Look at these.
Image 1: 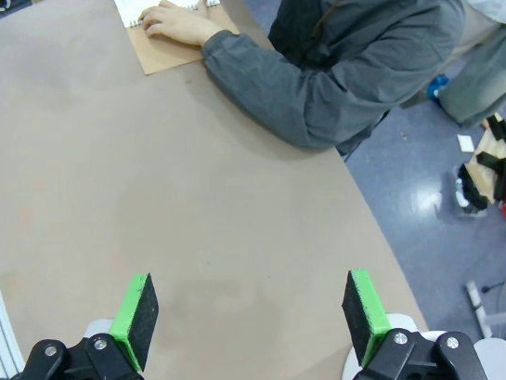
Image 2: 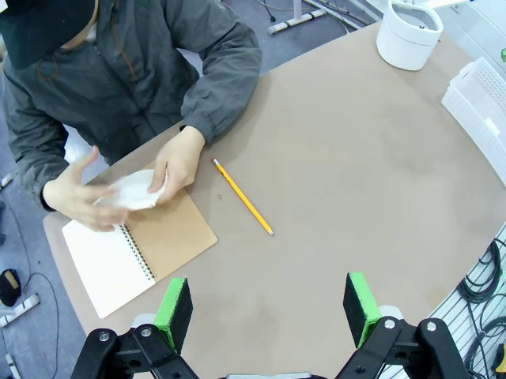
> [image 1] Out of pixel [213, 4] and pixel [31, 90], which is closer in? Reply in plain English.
Should be pixel [31, 90].
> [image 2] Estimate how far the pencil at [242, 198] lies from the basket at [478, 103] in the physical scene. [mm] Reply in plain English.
Looks like 648 millimetres.
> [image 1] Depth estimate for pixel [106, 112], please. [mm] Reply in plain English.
That's 516 millimetres.
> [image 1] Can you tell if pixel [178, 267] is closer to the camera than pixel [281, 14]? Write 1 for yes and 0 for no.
1
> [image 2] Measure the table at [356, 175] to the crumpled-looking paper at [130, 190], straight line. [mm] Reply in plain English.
405 millimetres
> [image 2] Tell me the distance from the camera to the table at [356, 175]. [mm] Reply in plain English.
Approximately 508 millimetres.
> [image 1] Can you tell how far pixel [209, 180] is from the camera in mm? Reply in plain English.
Approximately 508 millimetres.
